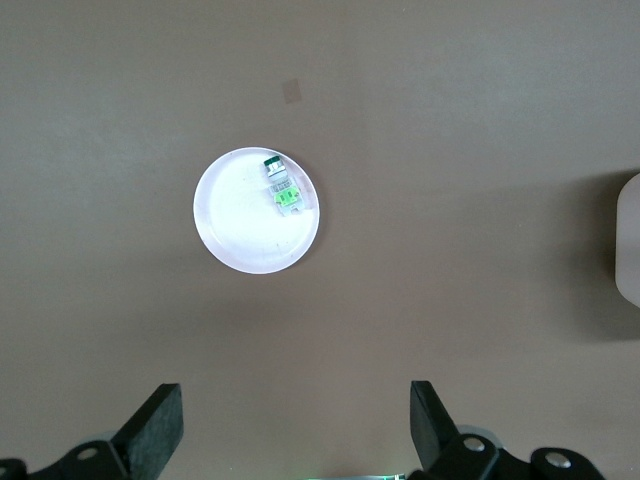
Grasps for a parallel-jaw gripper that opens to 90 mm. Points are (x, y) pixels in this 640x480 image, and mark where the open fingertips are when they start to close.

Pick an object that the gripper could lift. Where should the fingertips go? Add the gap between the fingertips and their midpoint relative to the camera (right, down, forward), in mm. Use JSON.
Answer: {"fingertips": [[279, 252], [290, 271]], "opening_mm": 34, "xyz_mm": [-58, 26, 590]}

